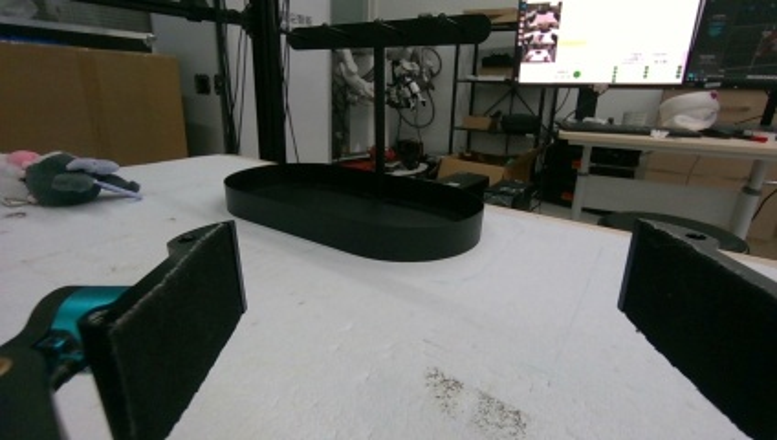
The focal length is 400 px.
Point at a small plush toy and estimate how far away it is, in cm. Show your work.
Position in the image: (66, 178)
Endpoints: (82, 158), (82, 202)
Size in pixels = 202 - 158 = 44 px
Real size: about 4.9 cm
Depth = focal length * real size / size in pixels = 400 * 4.9 / 44 = 44.5 cm
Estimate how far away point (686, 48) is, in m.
1.35
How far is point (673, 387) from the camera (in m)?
0.19
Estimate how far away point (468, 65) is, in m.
3.06
